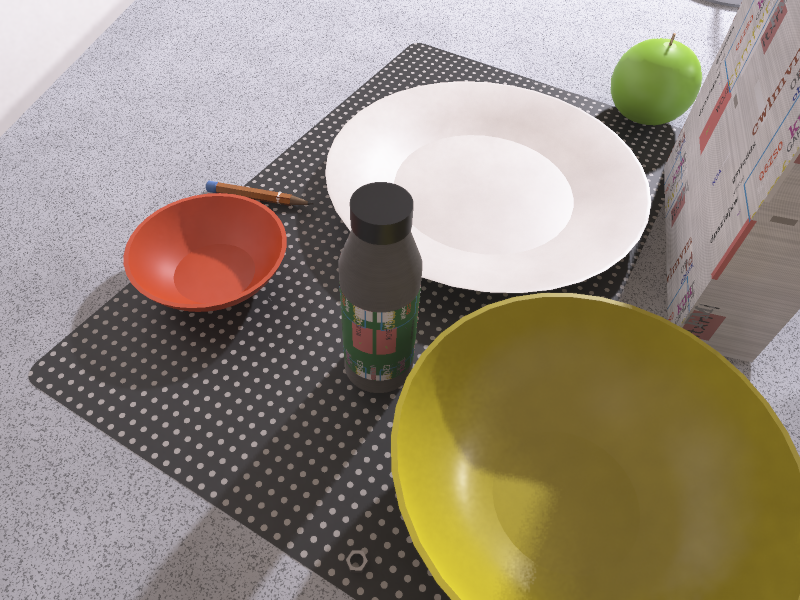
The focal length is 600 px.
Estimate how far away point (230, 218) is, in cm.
44.4
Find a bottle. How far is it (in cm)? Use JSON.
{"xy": [380, 288], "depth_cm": 29.9}
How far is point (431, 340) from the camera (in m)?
0.40
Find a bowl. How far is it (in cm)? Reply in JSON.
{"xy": [593, 460], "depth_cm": 34.8}
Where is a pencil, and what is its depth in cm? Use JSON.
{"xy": [255, 194], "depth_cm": 47.6}
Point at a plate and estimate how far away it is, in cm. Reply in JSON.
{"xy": [497, 183], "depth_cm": 50.0}
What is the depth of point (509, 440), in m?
0.35
